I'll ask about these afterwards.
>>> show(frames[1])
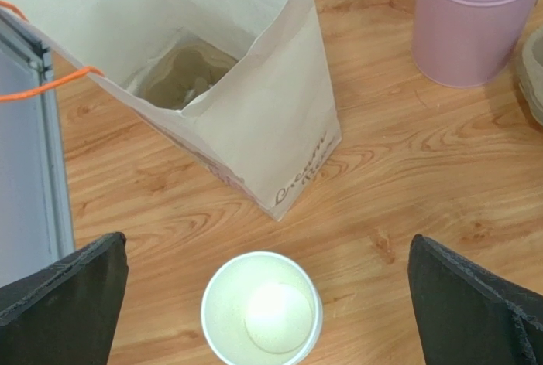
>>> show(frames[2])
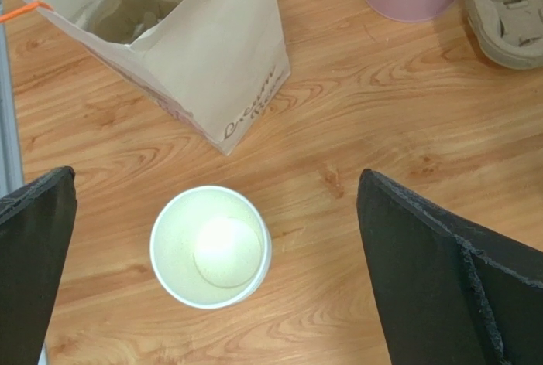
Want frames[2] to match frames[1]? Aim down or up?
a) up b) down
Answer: a
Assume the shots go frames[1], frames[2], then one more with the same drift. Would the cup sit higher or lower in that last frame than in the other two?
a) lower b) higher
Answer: b
